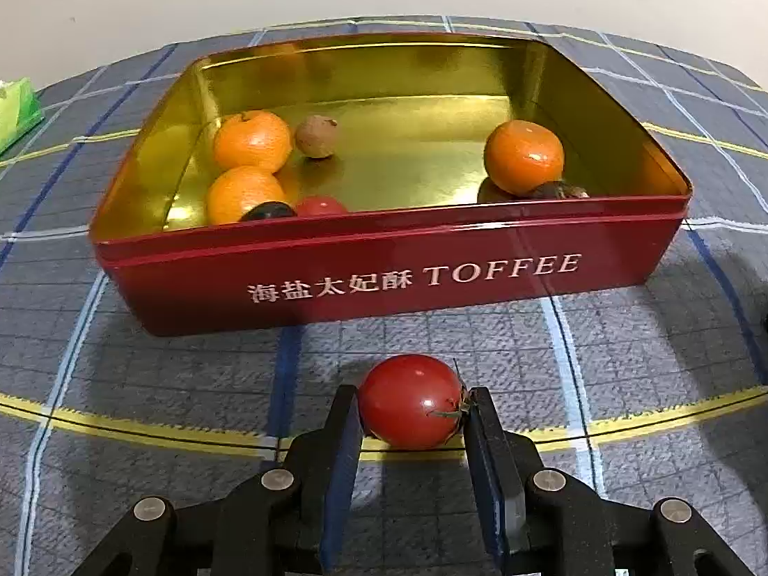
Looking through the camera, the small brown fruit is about 21.3 centimetres away.
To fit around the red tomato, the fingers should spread 2.8 centimetres.
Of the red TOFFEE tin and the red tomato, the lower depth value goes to the red tomato.
